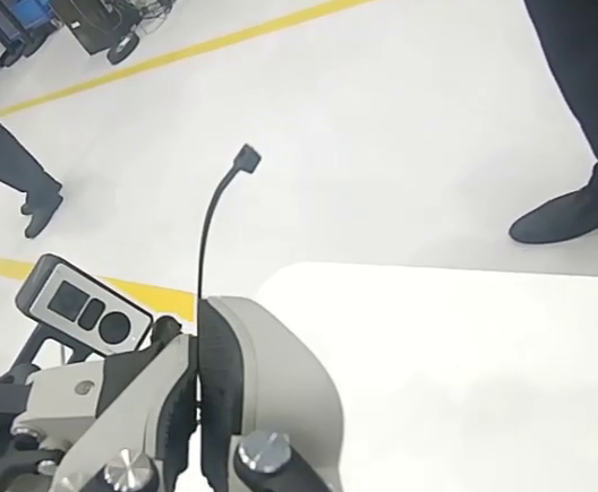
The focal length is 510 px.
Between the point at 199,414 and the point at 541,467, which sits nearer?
the point at 199,414

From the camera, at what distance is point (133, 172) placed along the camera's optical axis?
2415 mm

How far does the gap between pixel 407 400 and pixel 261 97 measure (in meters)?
2.009

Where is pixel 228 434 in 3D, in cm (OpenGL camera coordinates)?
(-1.5, -3.8, -9.7)

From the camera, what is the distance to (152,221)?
2067 millimetres

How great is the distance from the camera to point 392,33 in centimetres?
210.0

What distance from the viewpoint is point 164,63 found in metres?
3.029

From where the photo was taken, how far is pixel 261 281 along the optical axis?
1.580 meters

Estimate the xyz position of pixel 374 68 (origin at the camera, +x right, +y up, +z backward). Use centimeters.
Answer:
(23.2, 60.4, -201.6)

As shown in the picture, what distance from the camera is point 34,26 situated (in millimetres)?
4715

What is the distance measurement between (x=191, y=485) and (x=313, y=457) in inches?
15.99

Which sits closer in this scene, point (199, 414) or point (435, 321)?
point (199, 414)

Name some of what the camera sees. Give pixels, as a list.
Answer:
- zip tie (247, 160)

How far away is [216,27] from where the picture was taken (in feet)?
9.723

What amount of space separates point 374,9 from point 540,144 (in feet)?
3.569

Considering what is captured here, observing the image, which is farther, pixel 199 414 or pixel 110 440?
pixel 199 414

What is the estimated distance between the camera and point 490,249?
132.6 cm

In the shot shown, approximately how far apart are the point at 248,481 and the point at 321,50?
2.345m
